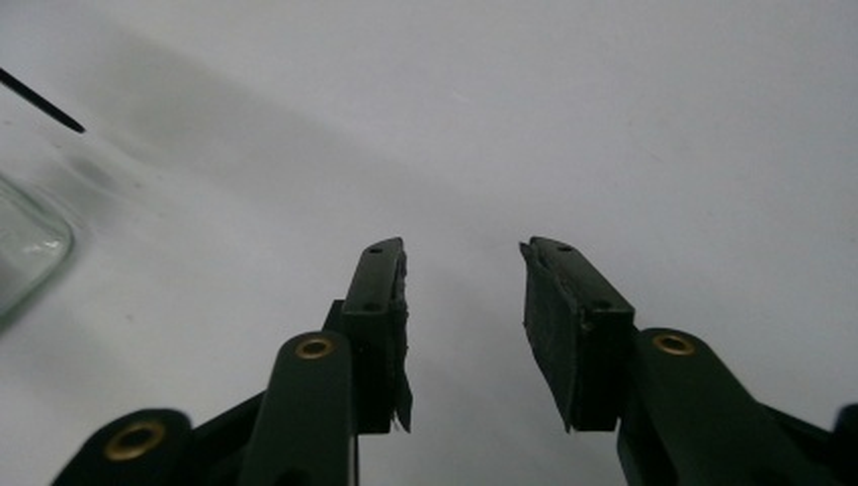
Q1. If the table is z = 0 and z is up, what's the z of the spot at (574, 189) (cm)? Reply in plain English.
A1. It's 0.0cm up.

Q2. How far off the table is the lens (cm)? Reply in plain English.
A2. The camera is at 14.9cm.

